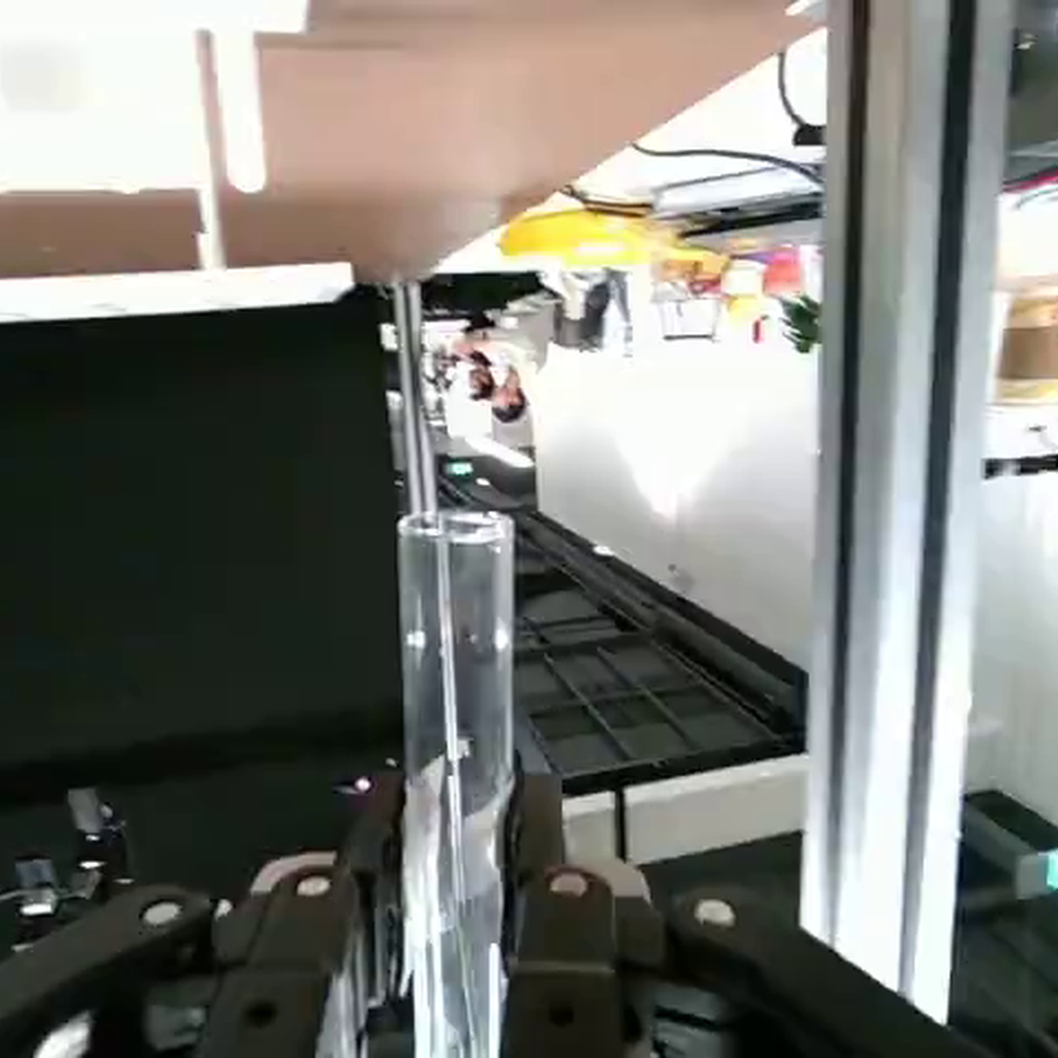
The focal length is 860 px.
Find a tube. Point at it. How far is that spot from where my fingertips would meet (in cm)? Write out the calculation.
Where the fingertips would meet: at (467, 818), depth ≈ 15.6 cm
Tube: at (457, 552), depth ≈ 13.5 cm
Forward = object depth - fingertip depth = 13.5 - 15.6 = -2.1 cm
Right of the fingertips ≈ -0.1 cm
Down from the fingertips ≈ -4.9 cm
Distance = sqrt(forward^2 + right^2 + down^2) = sqrt((-2.1)^2 + (-0.1)^2 + (-4.9)^2) = 5.3 cm
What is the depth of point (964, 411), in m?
0.269
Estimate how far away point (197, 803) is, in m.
1.457
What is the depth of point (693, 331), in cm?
122.6
